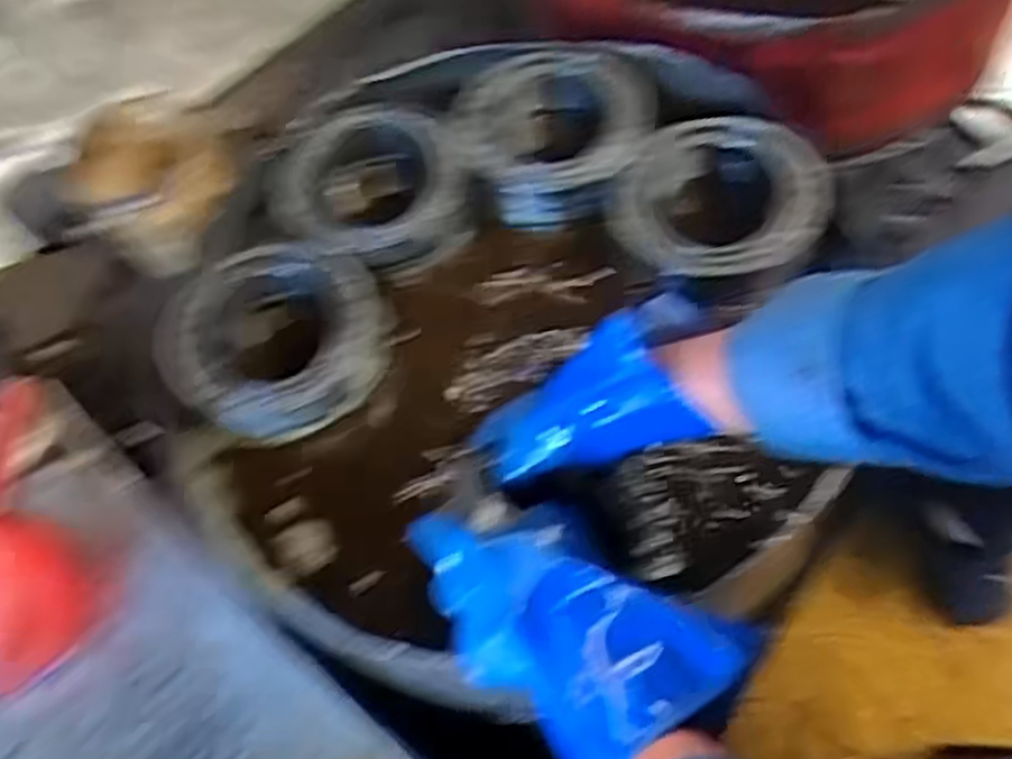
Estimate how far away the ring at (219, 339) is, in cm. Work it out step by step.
Edges: (152, 344), (390, 344)
Real span: about 19.2 cm
Span in pixels = 390 - 152 = 238 px
Focal length: about 870 px
Depth = focal length * real span / span in pixels = 870 * 19.2 / 238 = 70.2 cm
